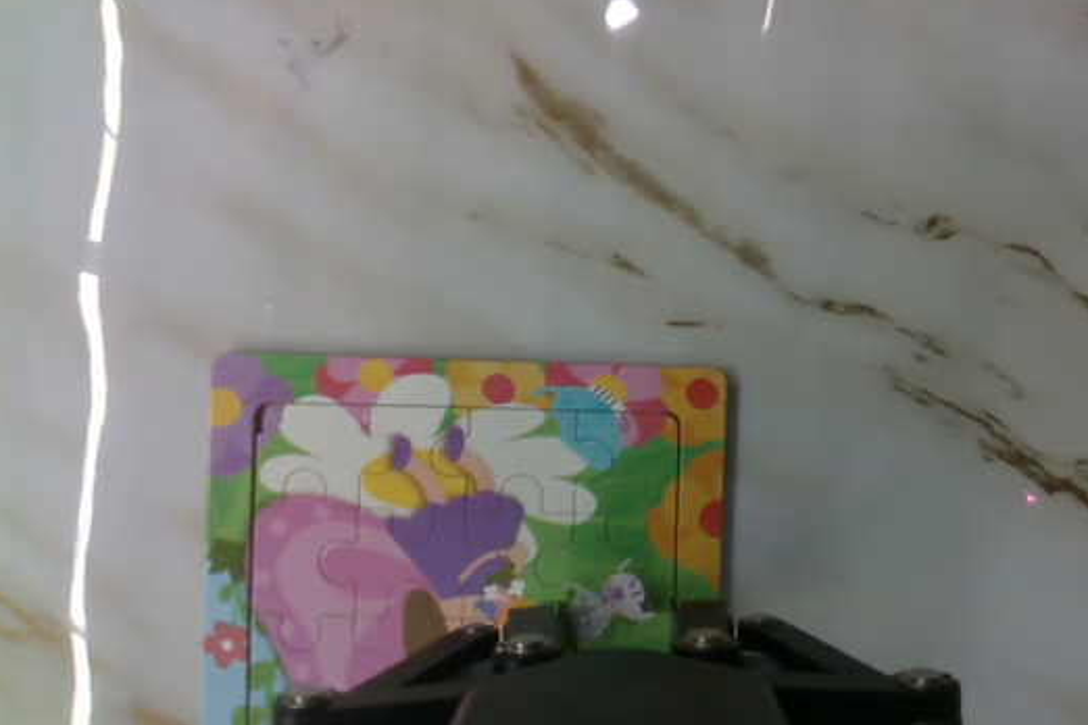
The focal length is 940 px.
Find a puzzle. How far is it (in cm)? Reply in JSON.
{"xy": [444, 492], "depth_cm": 27.0}
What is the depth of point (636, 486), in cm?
26.9
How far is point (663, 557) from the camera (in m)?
0.269
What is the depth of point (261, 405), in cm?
27.2
